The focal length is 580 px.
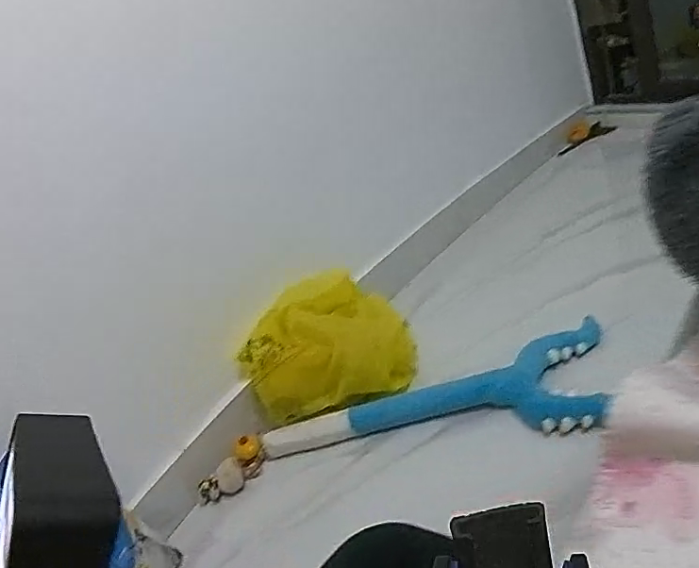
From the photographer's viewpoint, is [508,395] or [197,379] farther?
[197,379]

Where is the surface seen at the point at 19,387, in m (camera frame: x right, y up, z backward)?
(-0.543, -0.124, -0.822)

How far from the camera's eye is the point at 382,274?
4.547 ft

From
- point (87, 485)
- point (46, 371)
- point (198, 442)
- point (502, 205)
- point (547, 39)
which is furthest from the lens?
point (547, 39)

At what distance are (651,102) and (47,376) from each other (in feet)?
7.220

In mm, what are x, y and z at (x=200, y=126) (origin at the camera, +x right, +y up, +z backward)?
(-287, 298, -1039)

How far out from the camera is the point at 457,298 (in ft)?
4.226

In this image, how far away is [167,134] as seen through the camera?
39.16 inches

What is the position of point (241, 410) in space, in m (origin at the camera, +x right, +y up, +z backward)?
(-0.213, -0.234, -1.099)

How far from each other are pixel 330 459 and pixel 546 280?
0.609 meters

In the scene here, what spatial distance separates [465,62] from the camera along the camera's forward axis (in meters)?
1.574

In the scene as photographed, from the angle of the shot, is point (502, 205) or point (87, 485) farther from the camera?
point (502, 205)

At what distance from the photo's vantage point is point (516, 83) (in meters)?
1.761

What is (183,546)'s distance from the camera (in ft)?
3.099

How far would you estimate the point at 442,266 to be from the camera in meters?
1.456

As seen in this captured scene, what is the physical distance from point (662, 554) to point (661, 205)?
169mm

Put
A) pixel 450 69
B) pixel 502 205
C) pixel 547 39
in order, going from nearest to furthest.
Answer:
pixel 450 69
pixel 502 205
pixel 547 39

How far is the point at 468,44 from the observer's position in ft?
5.167

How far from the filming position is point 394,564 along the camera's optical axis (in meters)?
0.448

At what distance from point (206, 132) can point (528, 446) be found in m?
0.795

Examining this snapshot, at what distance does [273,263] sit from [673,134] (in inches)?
39.04

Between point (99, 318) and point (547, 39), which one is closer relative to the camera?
point (99, 318)

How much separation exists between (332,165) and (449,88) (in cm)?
48.4
